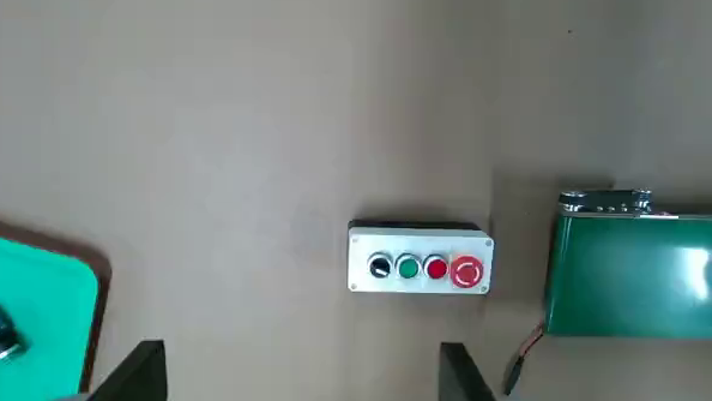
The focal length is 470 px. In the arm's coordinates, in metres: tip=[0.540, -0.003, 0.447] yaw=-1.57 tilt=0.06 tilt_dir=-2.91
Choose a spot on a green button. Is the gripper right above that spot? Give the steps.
Green button: pixel (409, 267)
Spot straight below the gripper: (325, 175)
Offset right in the image ≈ 0.098 m
Offset up in the image ≈ -0.099 m
Image right, in the arm's axes = (cos(yaw), sin(yaw)) = (cos(-1.57), sin(-1.57)) = (0.001, -1.000)
Image up, in the arm's axes = (-sin(yaw), cos(yaw)) = (1.000, 0.001)
Move = offset right × image right + offset up × image up = 0.098 × (0.001, -1.000) + (-0.099) × (1.000, 0.001) = (-0.099, -0.098) m
New position = tip + move = (0.540, -0.003) + (-0.099, -0.098) = (0.441, -0.101) m
Length of the move = √((-0.099)² + (-0.098)²) = 0.139 m
Lined up (within 0.02 m)? 0.139 ≥ 0.02, so no
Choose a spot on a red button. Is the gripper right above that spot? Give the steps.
Red button: pixel (465, 269)
Spot straight below the gripper: (325, 175)
Offset right in the image ≈ 0.162 m
Offset up in the image ≈ -0.100 m
Image right, in the arm's axes = (cos(yaw), sin(yaw)) = (cos(-1.57), sin(-1.57)) = (0.001, -1.000)
Image up, in the arm's axes = (-sin(yaw), cos(yaw)) = (1.000, 0.001)
Move = offset right × image right + offset up × image up = 0.162 × (0.001, -1.000) + (-0.100) × (1.000, 0.001) = (-0.100, -0.162) m
New position = tip + move = (0.540, -0.003) + (-0.100, -0.162) = (0.440, -0.165) m
Length of the move = √((-0.100)² + (-0.162)²) = 0.190 m
Lined up (within 0.02 m)? 0.190 ≥ 0.02, so no
